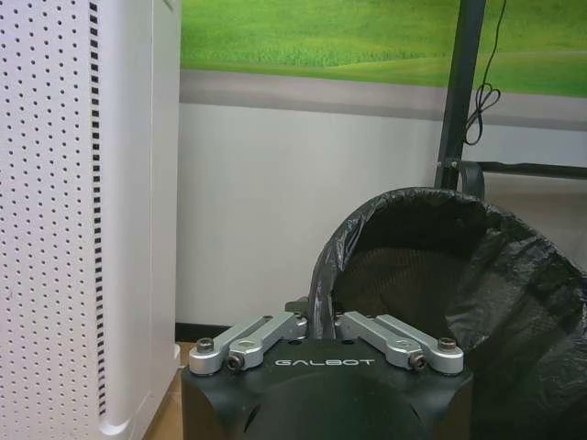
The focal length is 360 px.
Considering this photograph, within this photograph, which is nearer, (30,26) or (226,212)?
(30,26)

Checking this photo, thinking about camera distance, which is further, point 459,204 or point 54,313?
point 54,313

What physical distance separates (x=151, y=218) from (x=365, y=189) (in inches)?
23.46

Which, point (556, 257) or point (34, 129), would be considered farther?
point (34, 129)

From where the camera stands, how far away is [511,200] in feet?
3.320

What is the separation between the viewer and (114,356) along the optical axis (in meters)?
0.535

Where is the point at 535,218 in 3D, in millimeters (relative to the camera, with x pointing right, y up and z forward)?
(683, 20, 1019)

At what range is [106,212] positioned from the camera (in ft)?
1.607

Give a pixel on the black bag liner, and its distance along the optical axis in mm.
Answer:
[514,302], 273 mm

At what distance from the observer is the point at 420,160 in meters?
0.992

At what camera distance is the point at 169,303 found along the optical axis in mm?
766

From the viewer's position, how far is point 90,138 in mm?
464

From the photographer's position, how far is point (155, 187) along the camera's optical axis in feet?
2.063

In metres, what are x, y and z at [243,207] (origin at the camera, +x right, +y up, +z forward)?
(-0.145, 0.051, 1.017)

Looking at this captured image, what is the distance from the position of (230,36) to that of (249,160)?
0.324 metres

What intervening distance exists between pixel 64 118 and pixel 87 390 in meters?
0.388

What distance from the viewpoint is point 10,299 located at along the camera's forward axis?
50.2 cm

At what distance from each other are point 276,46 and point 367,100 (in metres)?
0.277
